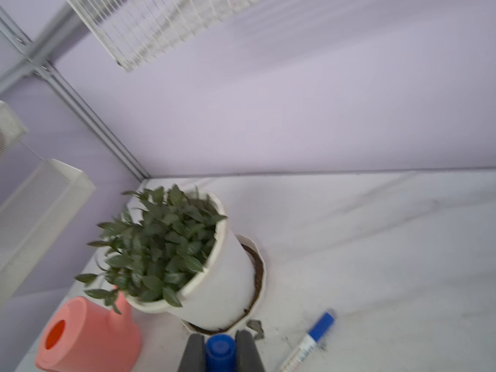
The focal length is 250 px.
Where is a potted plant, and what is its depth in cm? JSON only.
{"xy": [179, 263], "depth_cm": 26.9}
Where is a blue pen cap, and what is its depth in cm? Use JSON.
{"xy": [326, 320], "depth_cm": 29.9}
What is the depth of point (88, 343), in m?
0.352
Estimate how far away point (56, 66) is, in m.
0.607
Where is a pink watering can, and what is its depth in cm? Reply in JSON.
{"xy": [91, 340], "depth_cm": 35.5}
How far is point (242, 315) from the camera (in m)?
0.358
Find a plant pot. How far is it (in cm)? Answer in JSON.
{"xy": [216, 297], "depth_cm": 30.6}
